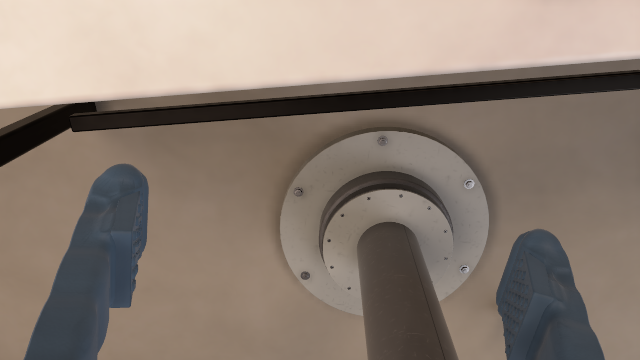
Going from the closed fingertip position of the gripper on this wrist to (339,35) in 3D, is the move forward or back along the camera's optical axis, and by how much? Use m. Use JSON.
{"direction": "forward", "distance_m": 0.236}

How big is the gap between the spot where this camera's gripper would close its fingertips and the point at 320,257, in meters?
1.15

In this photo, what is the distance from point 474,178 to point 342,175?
0.33 metres

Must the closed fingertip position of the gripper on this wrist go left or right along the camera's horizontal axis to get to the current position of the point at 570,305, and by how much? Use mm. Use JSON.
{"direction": "right", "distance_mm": 66}

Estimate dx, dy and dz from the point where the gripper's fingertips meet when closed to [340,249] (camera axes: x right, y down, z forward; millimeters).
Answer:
(46, 148, 1022)

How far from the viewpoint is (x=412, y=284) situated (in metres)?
0.93

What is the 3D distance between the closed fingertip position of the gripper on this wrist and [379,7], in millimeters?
282

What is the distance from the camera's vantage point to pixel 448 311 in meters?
1.41

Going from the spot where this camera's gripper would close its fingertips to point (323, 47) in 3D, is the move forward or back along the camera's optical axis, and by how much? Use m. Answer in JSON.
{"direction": "forward", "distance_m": 0.240}

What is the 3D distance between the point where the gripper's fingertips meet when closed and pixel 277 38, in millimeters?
278

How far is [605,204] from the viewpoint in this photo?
1.28 m

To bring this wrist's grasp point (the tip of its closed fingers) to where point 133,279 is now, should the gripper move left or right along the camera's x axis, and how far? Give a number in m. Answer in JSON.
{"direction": "left", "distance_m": 0.058}

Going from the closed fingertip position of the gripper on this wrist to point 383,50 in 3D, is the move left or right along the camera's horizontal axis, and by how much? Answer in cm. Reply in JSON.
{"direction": "right", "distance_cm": 5.0}

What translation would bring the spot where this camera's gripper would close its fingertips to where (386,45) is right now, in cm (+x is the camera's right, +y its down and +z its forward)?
(5.2, -13.2, 23.9)

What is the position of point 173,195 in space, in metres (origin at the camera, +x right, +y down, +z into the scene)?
(-0.383, 0.040, 1.295)

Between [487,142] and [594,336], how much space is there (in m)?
1.16

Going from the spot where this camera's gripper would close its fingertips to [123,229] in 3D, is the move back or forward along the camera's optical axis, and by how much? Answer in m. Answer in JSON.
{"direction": "back", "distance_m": 0.043}

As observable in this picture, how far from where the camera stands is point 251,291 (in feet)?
4.59

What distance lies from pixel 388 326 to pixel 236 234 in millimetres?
615

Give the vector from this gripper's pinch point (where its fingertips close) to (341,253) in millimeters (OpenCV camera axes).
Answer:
(49, 158, 1026)
